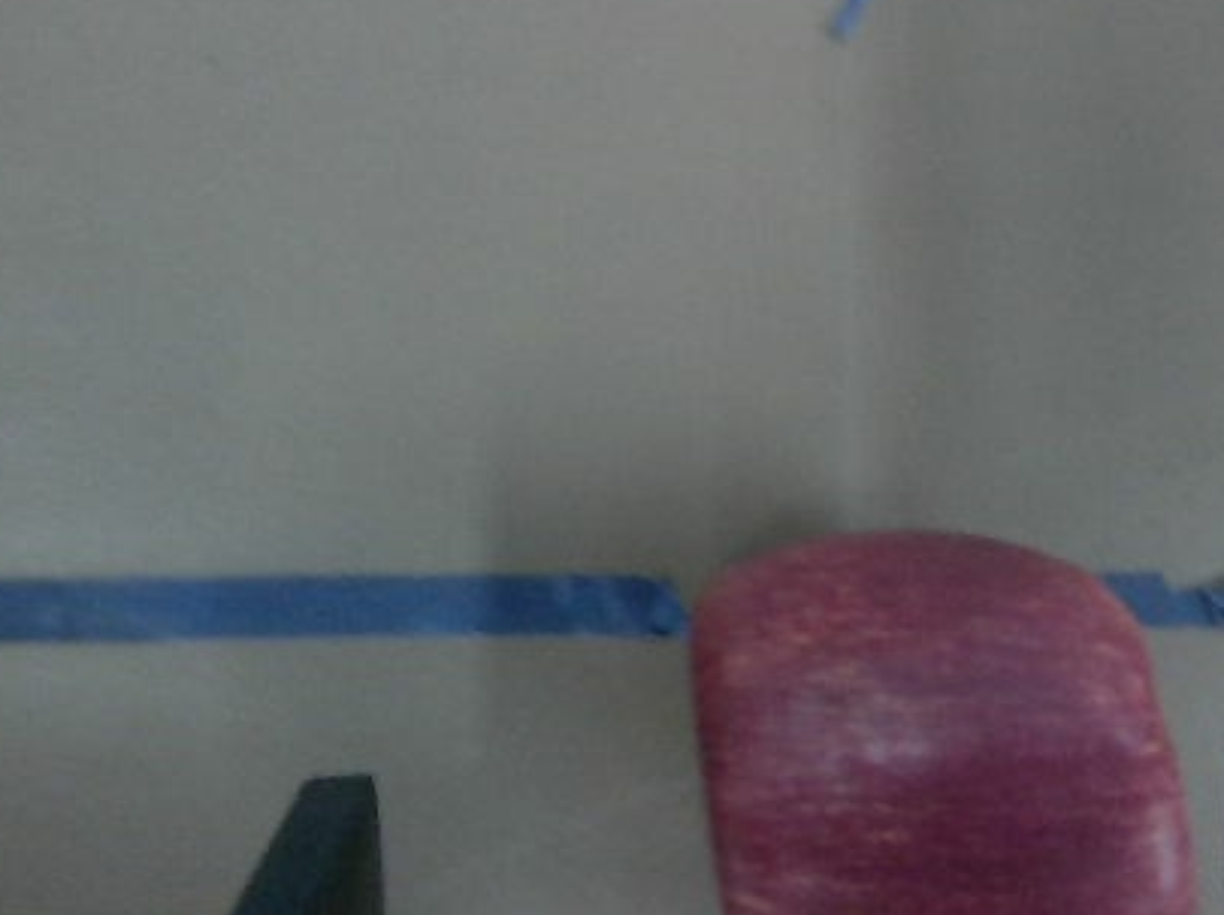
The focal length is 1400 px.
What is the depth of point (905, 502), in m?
0.24
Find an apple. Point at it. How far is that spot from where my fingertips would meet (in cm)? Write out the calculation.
Where the fingertips would meet: pixel (796, 800), depth ~ 16.0 cm
Apple: pixel (944, 792), depth ~ 18.2 cm
Ahead = object depth - fingertip depth = 18.2 - 16.0 = 2.2 cm
Right of the fingertips ~ 2.1 cm
Down from the fingertips ~ 0.7 cm
Straight-line distance = sqrt(ahead**2 + right**2 + down**2) = sqrt(2.2**2 + 2.1**2 + 0.7**2) = 3.1 cm
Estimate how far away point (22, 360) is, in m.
0.21
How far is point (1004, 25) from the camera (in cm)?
24.4
